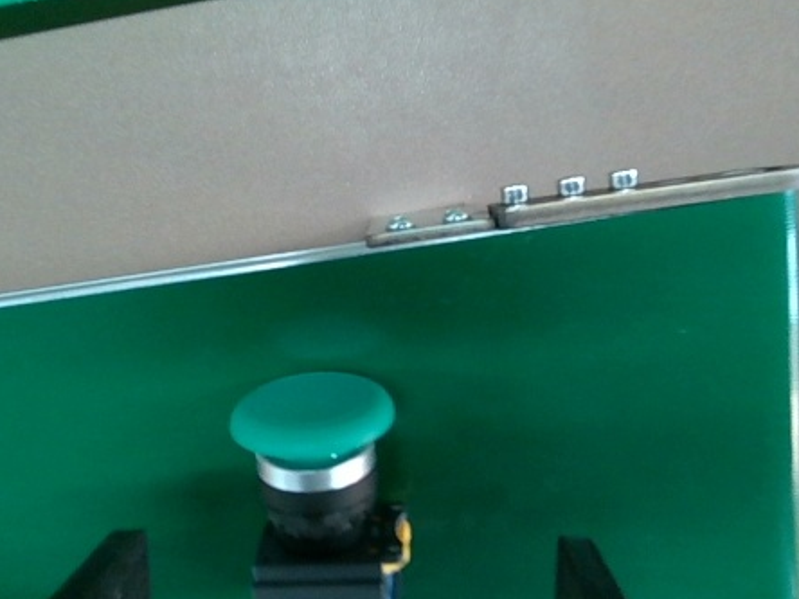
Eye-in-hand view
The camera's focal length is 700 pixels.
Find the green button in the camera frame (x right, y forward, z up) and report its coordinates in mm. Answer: (-25, 175, -31)
